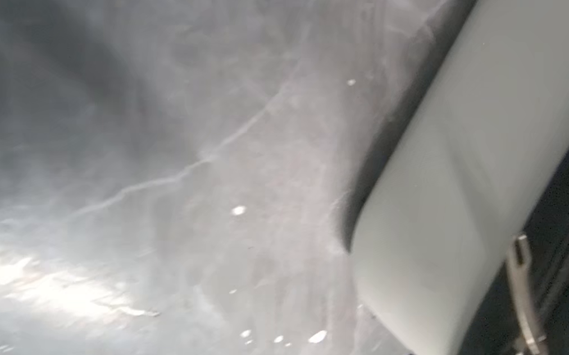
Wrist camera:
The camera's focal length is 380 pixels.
The spot at pixel (123, 177) has a depth from the camera of 13.3 centimeters.
In the comparison between the spot at pixel (280, 162) and the spot at pixel (114, 192), the closer to the camera is the spot at pixel (114, 192).
The z-distance from the camera to the spot at pixel (296, 56) is 15.0 centimeters.
The distance from the camera to the spot at pixel (381, 13) is 16.6 centimeters.
The photo places the spot at pixel (86, 178) at a depth of 12.7 centimeters.
In the real scene, the spot at pixel (381, 13) and the spot at pixel (114, 192) are separated by 12.6 centimeters, point to point.
